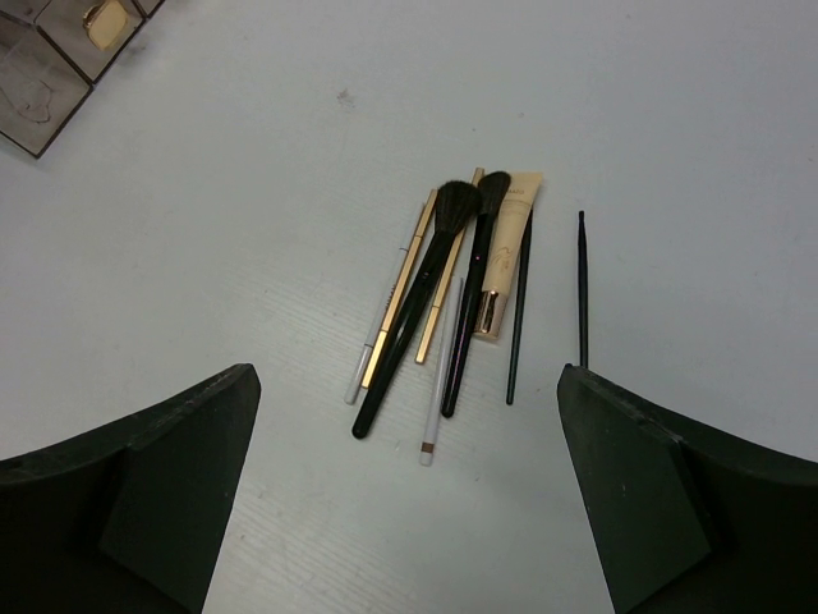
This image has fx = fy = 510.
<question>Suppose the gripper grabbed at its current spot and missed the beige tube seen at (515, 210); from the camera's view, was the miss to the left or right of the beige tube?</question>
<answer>left</answer>
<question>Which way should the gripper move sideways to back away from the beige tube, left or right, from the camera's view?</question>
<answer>left</answer>
